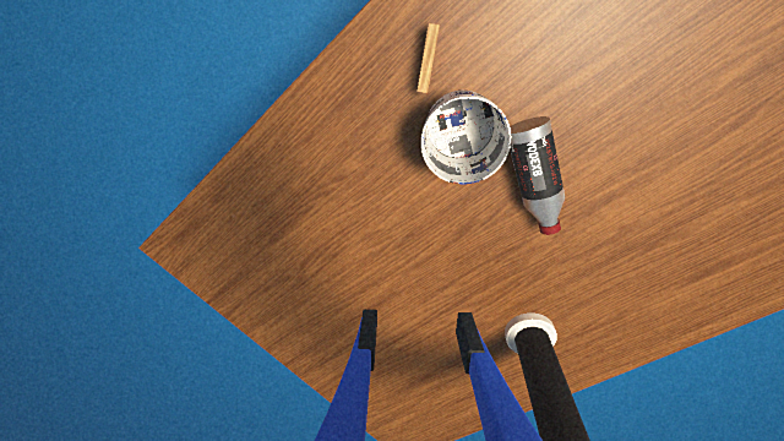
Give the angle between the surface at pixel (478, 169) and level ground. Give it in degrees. 88
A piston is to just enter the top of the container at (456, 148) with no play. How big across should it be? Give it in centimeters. 10.3
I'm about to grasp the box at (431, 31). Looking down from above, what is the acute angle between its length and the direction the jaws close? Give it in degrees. 84
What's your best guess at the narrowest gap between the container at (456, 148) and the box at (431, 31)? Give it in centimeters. 1.7
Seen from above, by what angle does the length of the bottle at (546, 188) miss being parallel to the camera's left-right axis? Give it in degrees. 69
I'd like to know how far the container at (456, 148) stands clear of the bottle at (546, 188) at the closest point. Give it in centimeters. 0.9
